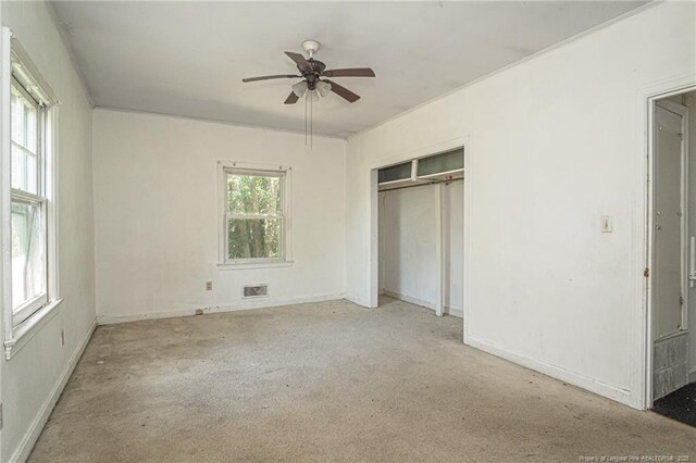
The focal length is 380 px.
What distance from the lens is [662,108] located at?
2578 mm

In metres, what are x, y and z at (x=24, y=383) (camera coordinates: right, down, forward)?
(-1.70, 0.80, 1.98)

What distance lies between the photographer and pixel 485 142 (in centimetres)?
357

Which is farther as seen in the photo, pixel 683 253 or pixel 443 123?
pixel 443 123

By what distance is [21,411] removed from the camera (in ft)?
6.30

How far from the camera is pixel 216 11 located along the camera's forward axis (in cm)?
252

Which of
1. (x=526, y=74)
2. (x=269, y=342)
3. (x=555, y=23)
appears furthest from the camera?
(x=269, y=342)

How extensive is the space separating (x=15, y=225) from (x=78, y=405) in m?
1.26

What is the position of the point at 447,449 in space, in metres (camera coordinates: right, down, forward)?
(0.54, 1.17, 2.03)

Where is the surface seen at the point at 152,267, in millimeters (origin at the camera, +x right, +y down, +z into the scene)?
(-2500, 467, 4832)

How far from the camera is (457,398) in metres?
2.63

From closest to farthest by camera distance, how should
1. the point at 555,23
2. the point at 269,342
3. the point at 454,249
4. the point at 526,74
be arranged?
1. the point at 555,23
2. the point at 526,74
3. the point at 269,342
4. the point at 454,249

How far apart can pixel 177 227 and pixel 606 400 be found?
482cm

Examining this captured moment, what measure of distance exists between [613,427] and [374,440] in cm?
144

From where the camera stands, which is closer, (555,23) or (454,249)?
(555,23)

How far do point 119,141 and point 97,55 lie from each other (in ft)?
5.54

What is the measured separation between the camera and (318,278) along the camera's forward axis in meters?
5.92

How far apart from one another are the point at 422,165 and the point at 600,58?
2.23m

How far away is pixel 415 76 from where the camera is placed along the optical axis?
141 inches

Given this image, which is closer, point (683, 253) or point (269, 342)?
point (683, 253)

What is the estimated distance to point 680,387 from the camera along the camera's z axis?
108 inches

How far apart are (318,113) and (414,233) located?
2273mm

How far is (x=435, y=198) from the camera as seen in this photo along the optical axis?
5148mm
